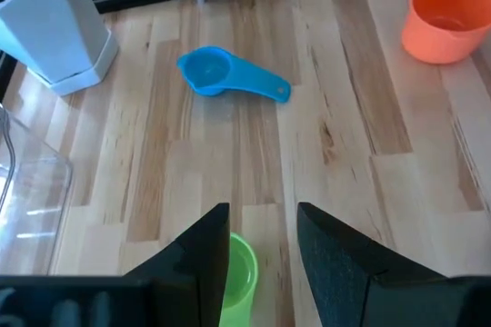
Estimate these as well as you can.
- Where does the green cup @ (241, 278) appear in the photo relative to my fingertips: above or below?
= Below
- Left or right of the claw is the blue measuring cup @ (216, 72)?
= left
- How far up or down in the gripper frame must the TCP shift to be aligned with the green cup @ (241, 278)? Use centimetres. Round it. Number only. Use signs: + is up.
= -14
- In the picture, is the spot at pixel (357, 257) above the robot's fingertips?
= No
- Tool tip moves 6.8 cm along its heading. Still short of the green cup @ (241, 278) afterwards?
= Yes
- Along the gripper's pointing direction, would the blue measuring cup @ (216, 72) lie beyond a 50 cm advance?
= No
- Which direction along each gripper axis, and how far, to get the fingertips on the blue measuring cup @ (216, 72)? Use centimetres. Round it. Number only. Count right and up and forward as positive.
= -4, 4, 28
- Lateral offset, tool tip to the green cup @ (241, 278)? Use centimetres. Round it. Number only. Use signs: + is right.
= -1
